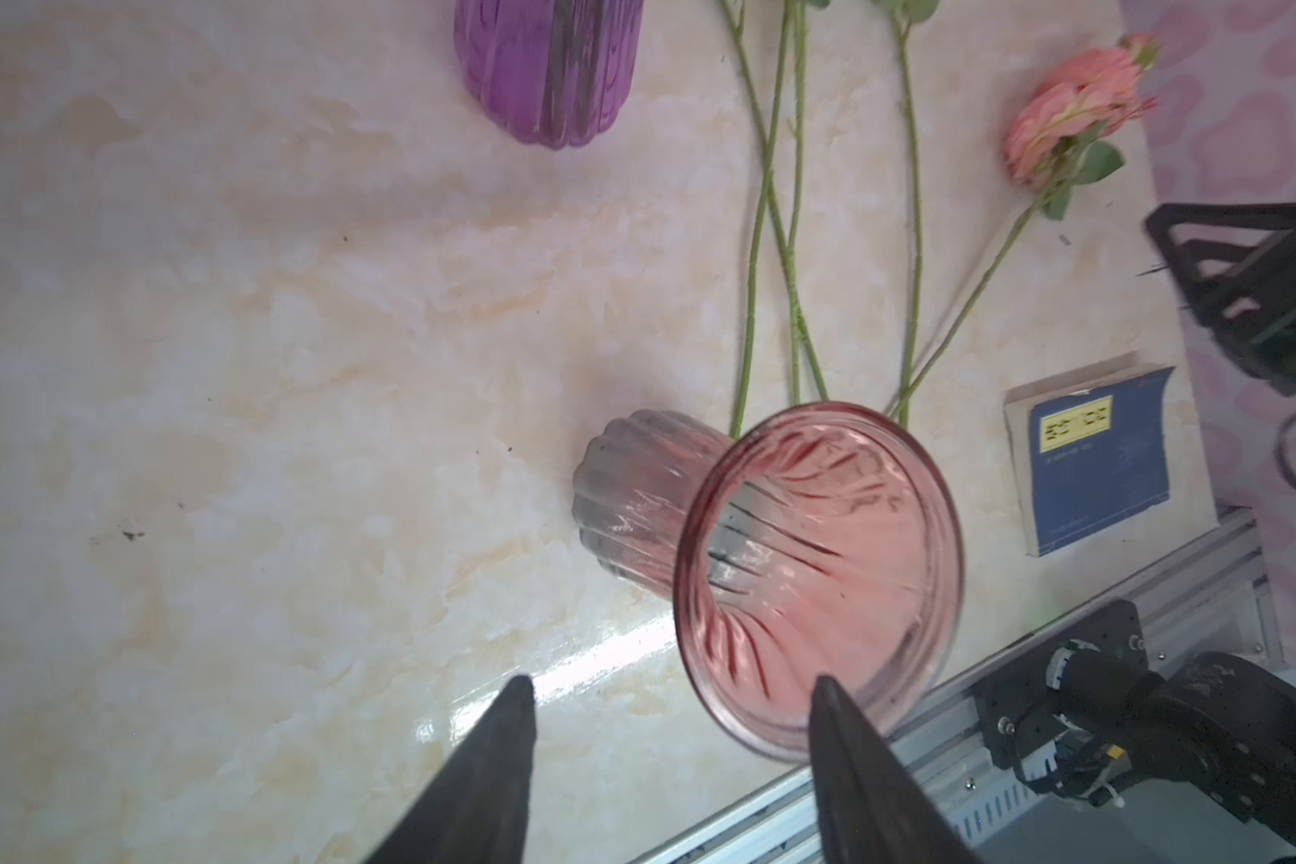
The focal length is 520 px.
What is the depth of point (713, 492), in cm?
14.3
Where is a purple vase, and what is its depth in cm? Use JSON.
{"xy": [546, 2], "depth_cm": 25.0}
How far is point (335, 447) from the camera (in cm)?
30.1
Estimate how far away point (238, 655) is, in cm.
28.4
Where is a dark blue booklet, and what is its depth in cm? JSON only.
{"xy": [1087, 434], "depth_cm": 47.0}
